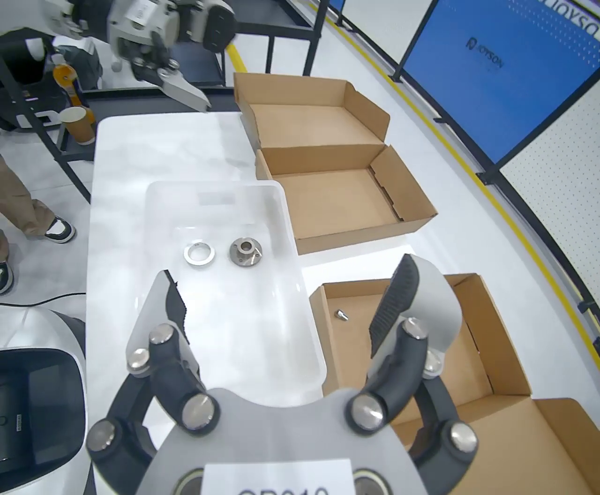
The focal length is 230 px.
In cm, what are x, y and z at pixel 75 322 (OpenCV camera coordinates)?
(-55.4, 20.6, 57.4)

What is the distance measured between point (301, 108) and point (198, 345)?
585mm

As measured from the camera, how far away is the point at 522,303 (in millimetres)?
1140

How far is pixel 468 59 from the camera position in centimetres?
155.7

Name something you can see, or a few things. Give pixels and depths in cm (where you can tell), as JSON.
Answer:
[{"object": "hub", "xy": [243, 251], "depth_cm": 38.8}, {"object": "paper cup", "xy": [78, 124], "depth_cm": 63.1}, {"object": "ring", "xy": [199, 253]}, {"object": "bottle", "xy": [58, 70], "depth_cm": 57.8}]

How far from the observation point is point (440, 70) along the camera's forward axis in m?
1.764

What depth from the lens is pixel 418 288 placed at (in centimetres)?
7.9

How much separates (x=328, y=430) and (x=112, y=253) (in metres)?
0.409

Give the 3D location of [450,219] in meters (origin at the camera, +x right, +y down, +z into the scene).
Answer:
(0.992, -0.142, 1.344)

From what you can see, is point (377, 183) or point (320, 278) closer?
point (320, 278)

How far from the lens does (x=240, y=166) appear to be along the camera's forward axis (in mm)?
481

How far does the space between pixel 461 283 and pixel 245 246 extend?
41.5 cm

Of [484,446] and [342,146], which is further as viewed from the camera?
[342,146]

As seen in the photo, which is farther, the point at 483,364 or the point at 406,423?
the point at 483,364

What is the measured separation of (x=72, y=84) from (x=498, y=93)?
235.4cm

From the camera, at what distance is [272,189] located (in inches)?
14.42

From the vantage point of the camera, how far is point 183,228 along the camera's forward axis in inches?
15.27

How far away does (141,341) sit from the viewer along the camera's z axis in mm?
81
